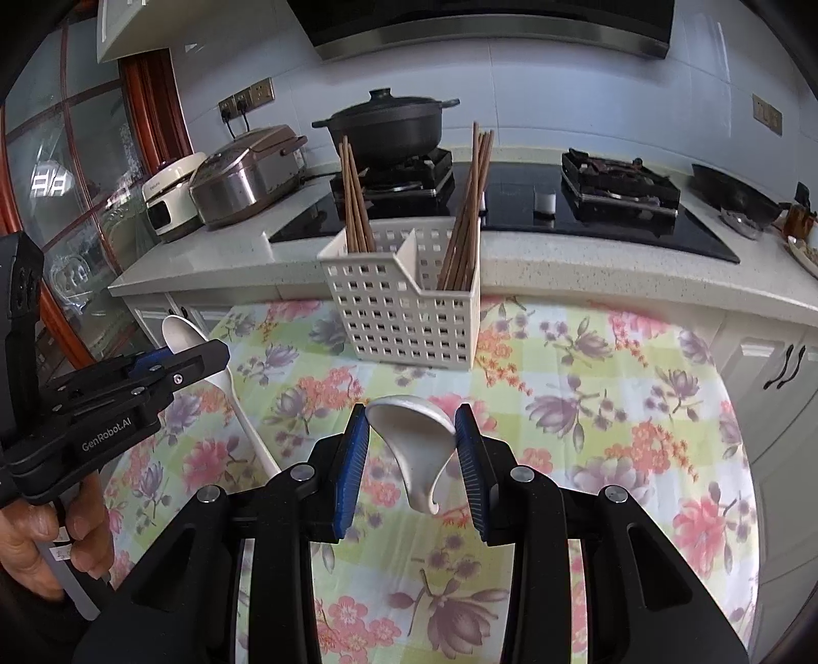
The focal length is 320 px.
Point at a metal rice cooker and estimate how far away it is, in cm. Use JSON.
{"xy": [259, 167], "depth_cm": 62.5}
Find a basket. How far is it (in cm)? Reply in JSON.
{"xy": [396, 319], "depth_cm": 31.8}
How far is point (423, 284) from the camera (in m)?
0.37
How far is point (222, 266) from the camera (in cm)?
47.3
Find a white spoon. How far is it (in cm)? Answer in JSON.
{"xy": [180, 333], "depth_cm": 15.8}
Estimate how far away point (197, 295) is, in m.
0.58
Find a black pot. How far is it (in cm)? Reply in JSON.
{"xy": [387, 130], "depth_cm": 46.1}
